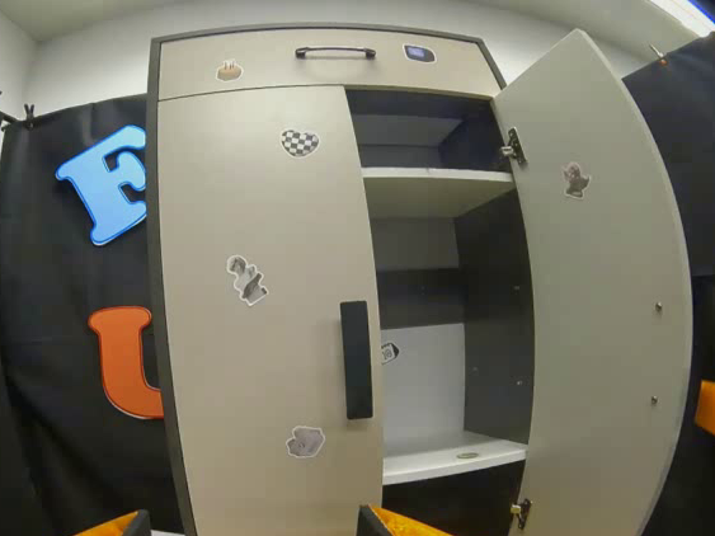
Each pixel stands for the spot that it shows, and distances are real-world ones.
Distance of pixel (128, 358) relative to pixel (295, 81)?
37.0 centimeters
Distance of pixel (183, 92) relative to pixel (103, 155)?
28.3 centimeters
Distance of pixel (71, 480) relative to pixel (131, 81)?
83.7 centimeters
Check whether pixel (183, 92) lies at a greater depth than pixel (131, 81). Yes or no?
no
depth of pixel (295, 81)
24.9 centimeters
